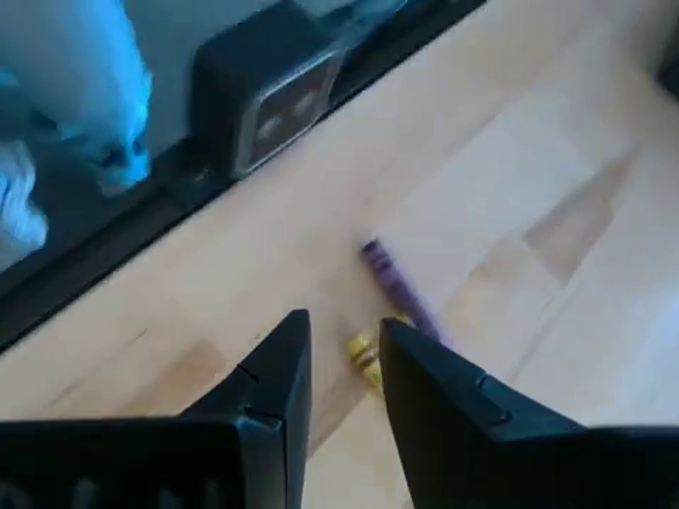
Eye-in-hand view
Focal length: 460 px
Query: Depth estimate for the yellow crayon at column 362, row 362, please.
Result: 17.6 cm from the camera.
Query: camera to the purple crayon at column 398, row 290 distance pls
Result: The camera is 19.0 cm from the purple crayon at column 398, row 290.
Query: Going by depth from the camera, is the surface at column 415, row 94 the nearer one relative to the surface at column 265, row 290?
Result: No.
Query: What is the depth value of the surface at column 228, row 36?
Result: About 13.4 cm.
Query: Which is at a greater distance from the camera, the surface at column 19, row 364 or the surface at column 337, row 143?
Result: It's the surface at column 337, row 143.
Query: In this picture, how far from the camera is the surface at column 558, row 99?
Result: 26.1 cm, roughly.
